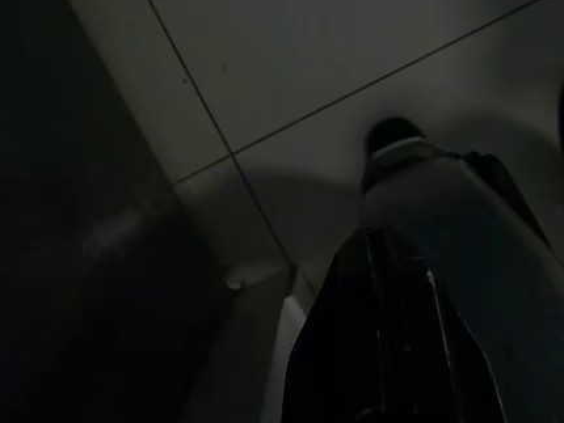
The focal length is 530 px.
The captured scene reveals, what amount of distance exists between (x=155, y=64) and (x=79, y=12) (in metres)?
0.092

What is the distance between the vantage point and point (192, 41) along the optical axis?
57.2 cm

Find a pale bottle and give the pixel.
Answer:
(479, 303)

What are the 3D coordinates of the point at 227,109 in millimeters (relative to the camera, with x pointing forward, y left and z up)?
(590, 60, 114)

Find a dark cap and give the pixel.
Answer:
(399, 143)

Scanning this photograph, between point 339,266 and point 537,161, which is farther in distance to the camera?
point 537,161

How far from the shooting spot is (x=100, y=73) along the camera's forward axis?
1.817 feet

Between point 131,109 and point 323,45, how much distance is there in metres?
0.220

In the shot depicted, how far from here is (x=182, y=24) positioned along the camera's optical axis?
1.864ft

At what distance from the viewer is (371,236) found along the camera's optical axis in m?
0.099

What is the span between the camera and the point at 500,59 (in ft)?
1.851

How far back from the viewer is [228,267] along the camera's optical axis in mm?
632

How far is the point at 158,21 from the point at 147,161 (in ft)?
0.494

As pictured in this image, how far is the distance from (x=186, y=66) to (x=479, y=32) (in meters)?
0.325

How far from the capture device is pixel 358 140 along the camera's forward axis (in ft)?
1.954

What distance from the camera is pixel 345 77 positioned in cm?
57.7

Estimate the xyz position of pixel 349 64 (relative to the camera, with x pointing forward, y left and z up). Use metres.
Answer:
(0.573, -0.074, 0.163)

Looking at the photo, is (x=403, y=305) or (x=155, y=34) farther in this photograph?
(x=155, y=34)

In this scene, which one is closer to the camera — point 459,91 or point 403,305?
point 403,305
